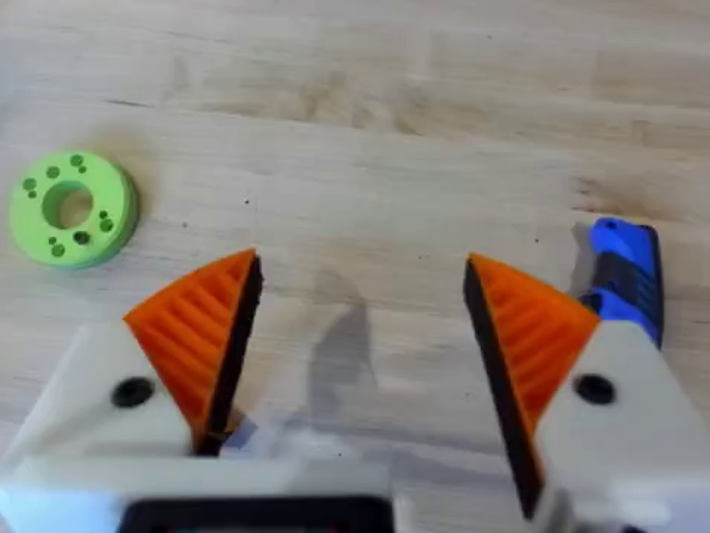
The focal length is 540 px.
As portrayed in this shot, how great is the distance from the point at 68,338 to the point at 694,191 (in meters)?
0.489

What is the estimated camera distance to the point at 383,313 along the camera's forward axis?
402 millimetres

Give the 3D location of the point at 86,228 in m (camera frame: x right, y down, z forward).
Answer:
(-0.195, -0.027, 0.393)

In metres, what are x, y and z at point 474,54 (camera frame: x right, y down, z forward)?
(0.099, -0.178, 0.451)

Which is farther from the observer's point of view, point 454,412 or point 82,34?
point 82,34

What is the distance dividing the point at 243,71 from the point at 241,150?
71 mm

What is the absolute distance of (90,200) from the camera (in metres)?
0.416

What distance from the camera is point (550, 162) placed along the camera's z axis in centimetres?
43.0

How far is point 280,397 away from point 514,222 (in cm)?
21.9

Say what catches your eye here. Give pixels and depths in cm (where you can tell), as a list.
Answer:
- blue screwdriver (624, 282): 37.3 cm
- lime-green ring (73, 210)

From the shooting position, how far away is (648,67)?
450mm

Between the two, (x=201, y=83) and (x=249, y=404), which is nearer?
(x=249, y=404)

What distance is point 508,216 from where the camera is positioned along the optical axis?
42.0 cm

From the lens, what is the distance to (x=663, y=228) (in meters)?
0.418

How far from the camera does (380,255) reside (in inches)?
16.21

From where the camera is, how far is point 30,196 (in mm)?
401

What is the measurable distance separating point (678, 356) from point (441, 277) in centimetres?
17.9

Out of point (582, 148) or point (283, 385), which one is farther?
point (582, 148)
